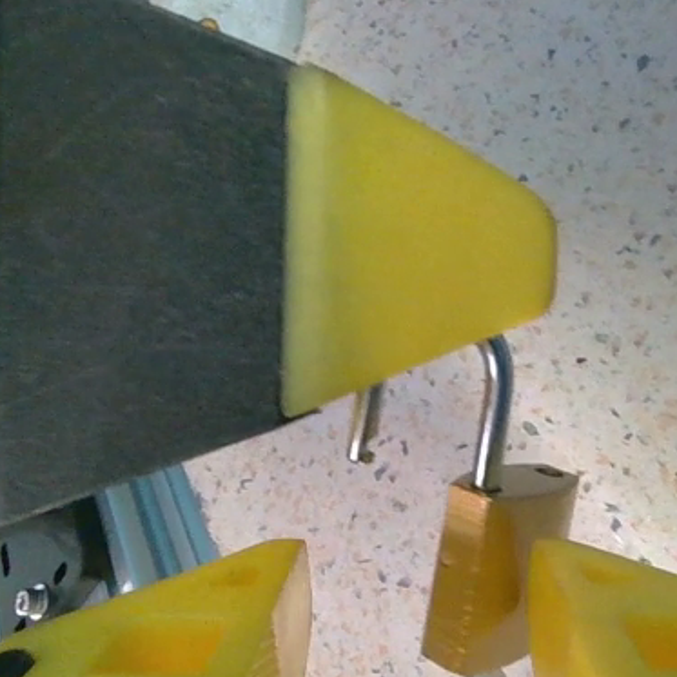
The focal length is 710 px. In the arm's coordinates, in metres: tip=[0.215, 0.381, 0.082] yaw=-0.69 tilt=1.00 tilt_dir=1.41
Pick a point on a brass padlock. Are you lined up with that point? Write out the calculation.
Brass padlock: pixel (492, 569)
Going straight down, the gripper lands at: (417, 576)
Error right in the image ≈ 0.011 m
Error up in the image ≈ 0.000 m
Image right, in the arm's axes = (cos(yaw), sin(yaw)) = (cos(-0.69), sin(-0.69)) = (0.771, -0.637)
Image up, in the arm's axes = (-sin(yaw), cos(yaw)) = (0.637, 0.771)
Move = error right × image right + error up × image up = 0.011 × (0.771, -0.637) + 0.000 × (0.637, 0.771) = (0.008, -0.007) m
Target = tip + move = (0.215, 0.381) + (0.008, -0.007) = (0.223, 0.374) m
Length of the move = √(0.008² + (-0.007)²) = 0.011 m
Lined up (within 0.02 m)? 0.011 < 0.02, so yes
